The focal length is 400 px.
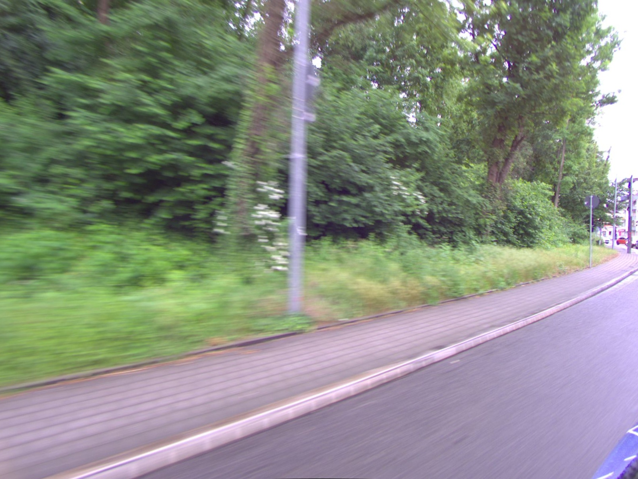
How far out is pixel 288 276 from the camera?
23.3 ft

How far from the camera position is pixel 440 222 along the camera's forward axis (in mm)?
16633

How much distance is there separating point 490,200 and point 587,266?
18.2 feet

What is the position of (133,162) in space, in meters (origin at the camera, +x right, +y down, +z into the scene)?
(-3.76, -1.50, 8.04)

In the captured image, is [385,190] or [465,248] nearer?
[385,190]

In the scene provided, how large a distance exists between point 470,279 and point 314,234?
4832mm

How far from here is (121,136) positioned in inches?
297

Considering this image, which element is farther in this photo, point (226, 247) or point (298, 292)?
point (226, 247)

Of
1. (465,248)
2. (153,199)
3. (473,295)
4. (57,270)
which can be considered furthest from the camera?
(465,248)

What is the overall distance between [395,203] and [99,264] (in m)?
7.83

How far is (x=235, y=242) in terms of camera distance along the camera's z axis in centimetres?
777

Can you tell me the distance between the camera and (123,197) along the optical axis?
9539 mm

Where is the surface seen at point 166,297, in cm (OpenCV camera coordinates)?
(-191, 70, 499)

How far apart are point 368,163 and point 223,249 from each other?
236 inches

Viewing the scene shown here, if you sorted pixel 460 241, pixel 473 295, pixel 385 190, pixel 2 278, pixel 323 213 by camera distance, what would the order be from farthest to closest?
pixel 460 241, pixel 385 190, pixel 323 213, pixel 473 295, pixel 2 278

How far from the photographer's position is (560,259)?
14.6m

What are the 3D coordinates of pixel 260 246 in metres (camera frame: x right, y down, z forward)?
(-1.12, 0.13, 7.61)

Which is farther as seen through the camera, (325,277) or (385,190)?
(385,190)

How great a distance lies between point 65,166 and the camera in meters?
8.48

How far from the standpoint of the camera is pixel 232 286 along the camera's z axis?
594cm

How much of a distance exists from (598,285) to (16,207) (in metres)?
14.6

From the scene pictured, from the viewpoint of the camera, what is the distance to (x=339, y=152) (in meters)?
11.0

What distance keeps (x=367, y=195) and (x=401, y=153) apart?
3.42m
